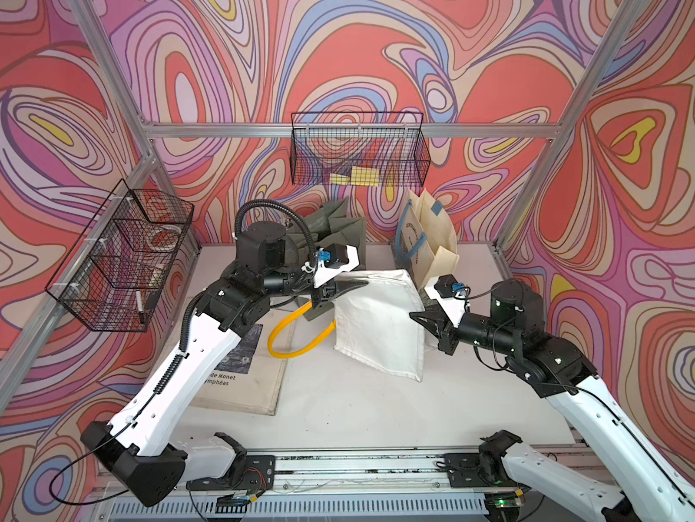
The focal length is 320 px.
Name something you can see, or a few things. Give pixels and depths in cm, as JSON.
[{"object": "yellow sticky notes", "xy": [358, 173], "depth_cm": 92.7}]
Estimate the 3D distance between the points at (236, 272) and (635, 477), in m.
0.591
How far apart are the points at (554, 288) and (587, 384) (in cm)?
62.3
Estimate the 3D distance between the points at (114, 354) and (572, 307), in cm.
124.4
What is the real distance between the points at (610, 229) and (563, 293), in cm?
23.2
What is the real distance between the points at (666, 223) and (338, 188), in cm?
82.2
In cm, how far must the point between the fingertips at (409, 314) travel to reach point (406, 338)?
6.2
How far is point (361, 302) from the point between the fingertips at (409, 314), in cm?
11.2
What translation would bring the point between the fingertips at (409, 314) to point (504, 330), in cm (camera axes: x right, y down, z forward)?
11.4, 0.6, -15.1
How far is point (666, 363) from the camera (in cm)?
63.8
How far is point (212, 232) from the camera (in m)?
1.222
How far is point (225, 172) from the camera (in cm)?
103.6
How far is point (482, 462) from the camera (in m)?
0.674
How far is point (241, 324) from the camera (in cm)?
45.5
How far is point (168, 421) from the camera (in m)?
0.387
